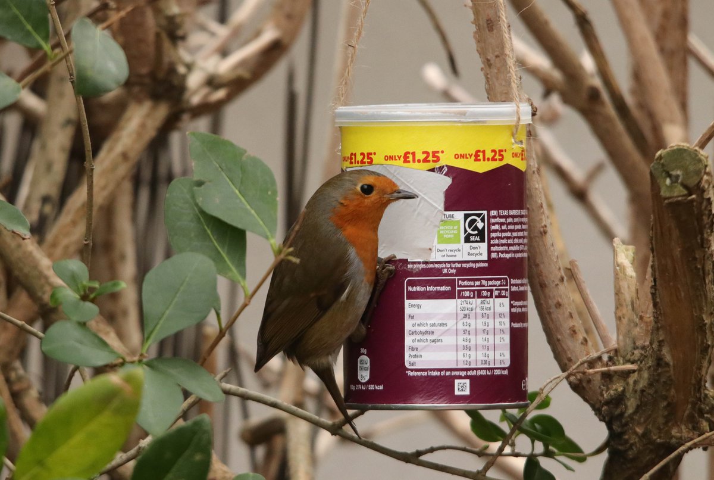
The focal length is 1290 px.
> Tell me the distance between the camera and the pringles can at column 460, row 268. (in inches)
20.1 in
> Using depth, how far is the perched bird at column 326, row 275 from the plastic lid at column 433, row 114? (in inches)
3.3 in
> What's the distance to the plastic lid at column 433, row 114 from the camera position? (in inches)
19.8 in
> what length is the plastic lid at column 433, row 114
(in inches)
3.0 in
